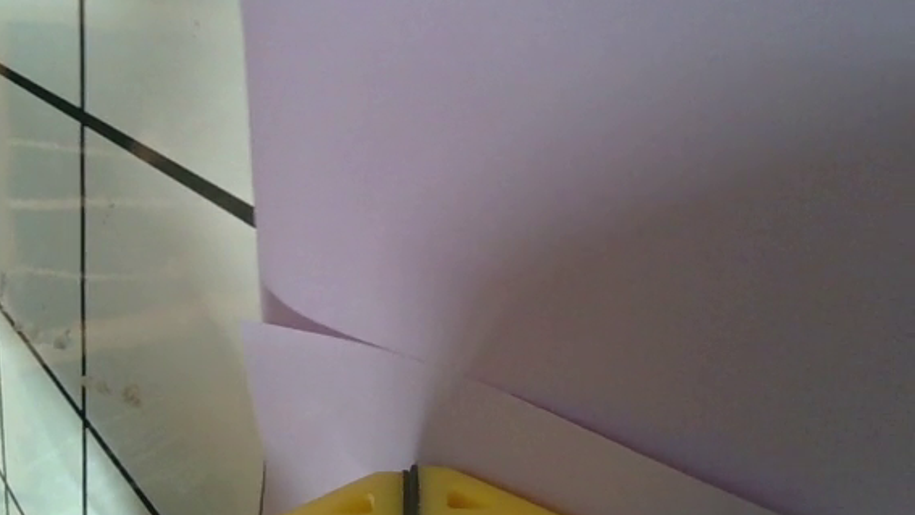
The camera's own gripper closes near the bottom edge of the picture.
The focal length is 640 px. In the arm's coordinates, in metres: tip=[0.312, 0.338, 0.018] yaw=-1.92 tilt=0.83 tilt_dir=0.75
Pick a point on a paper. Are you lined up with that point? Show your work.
Paper: at (346, 409)
Where the gripper would land, going straight down: (442, 491)
Error right in the picture ~ -0.021 m
Error up in the picture ~ 0.009 m
Picture right, in the arm's axes = (cos(yaw), sin(yaw)) = (cos(-1.92), sin(-1.92)) = (-0.342, -0.940)
Picture up, in the arm's axes = (-sin(yaw), cos(yaw)) = (0.940, -0.342)
Move = error right * picture right + error up * picture up = -0.021 * (-0.342, -0.940) + 0.009 * (0.940, -0.342) = (0.016, 0.017) m
New position = tip + move = (0.312, 0.338) + (0.016, 0.017) = (0.328, 0.355) m
Distance to move = sqrt(0.016**2 + 0.017**2) = 0.023 m
Lined up (within 0.02 m)? 0.023 >= 0.02, so no
